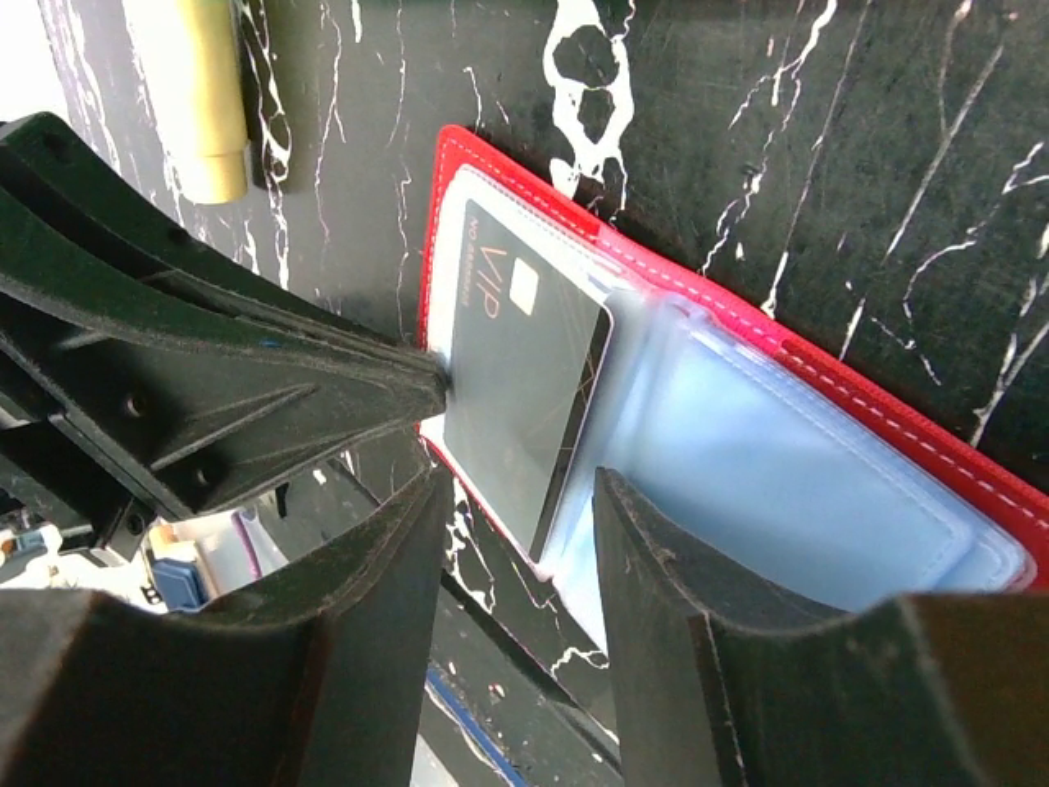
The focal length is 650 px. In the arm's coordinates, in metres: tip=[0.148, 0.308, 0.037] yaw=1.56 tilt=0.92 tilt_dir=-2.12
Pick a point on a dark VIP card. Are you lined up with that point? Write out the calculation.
Dark VIP card: pixel (523, 384)
Going straight down, the gripper lands at: (562, 464)
Gap right in the image ≈ -0.014 m
Gap up in the image ≈ 0.017 m
Image right, in the arm's axes = (cos(yaw), sin(yaw)) = (cos(1.56), sin(1.56)) = (0.011, 1.000)
Image up, in the arm's axes = (-sin(yaw), cos(yaw)) = (-1.000, 0.011)
Move = gap right * image right + gap up * image up = -0.014 * (0.011, 1.000) + 0.017 * (-1.000, 0.011) = (-0.017, -0.014) m
Target = tip + move = (0.148, 0.308) + (-0.017, -0.014) = (0.131, 0.294) m
Distance to move = sqrt((-0.017)^2 + (-0.014)^2) = 0.022 m
Lined up (within 0.02 m)? 0.022 >= 0.02, so no
